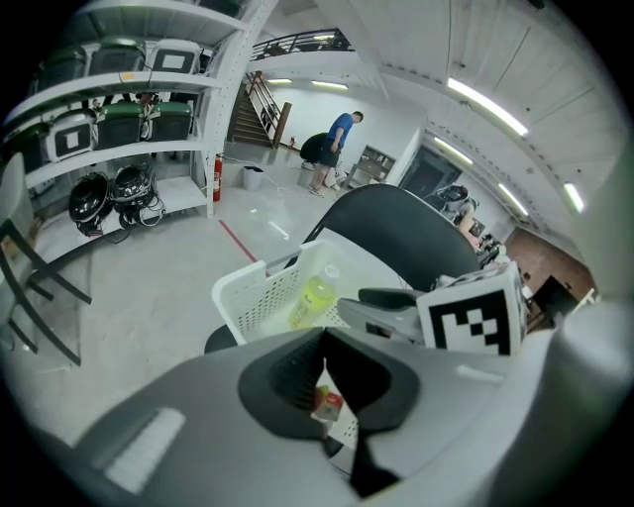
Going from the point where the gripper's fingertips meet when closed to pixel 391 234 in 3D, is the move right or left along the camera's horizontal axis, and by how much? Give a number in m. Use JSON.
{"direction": "right", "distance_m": 0.161}

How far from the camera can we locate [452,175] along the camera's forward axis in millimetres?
4052

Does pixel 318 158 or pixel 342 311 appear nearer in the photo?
pixel 342 311

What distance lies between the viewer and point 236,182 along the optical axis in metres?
1.64

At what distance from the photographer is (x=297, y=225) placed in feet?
5.01

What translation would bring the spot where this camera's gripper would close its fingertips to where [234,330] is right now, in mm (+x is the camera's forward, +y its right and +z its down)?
(20, -97, 25)

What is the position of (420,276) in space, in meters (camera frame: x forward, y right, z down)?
(0.314, 0.234, 0.055)

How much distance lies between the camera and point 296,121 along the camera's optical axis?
389.9cm

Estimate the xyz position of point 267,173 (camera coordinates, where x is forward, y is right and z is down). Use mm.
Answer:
(1921, -766, -1146)

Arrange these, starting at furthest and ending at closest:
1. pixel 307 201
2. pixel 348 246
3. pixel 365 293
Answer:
pixel 307 201, pixel 348 246, pixel 365 293

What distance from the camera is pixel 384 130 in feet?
9.62

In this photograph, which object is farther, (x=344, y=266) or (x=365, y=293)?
(x=344, y=266)

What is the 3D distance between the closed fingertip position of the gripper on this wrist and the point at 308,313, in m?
0.18

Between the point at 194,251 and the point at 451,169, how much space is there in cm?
711.6

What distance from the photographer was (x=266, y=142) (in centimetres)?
325.5

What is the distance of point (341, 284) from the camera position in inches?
13.48

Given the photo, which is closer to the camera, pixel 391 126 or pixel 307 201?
pixel 307 201

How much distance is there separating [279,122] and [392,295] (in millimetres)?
4480

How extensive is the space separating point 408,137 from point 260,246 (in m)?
4.12

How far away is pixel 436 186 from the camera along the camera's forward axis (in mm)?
4512

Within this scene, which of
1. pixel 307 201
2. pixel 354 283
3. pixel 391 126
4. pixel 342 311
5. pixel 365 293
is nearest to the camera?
pixel 342 311

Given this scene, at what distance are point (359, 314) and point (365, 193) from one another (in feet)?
0.99

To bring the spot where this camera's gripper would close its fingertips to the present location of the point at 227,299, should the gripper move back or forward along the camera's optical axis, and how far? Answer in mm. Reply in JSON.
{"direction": "forward", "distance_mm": 66}

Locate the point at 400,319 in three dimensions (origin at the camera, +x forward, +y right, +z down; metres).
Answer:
(0.124, 0.074, 0.062)

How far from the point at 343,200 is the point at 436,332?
34.7 cm

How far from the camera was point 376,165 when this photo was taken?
3327mm

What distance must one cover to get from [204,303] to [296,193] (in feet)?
6.50
